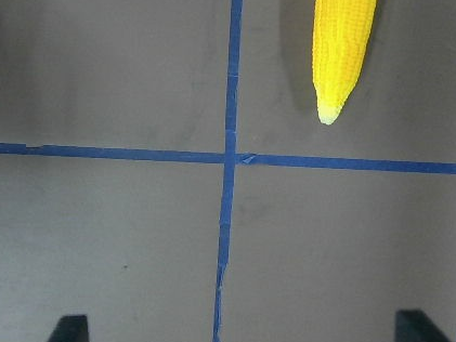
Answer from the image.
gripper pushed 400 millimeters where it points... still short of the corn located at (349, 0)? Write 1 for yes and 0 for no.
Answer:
0
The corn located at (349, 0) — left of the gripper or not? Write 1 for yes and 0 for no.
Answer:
0
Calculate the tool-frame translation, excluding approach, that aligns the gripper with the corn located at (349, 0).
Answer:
104 millimeters right, 146 millimeters up
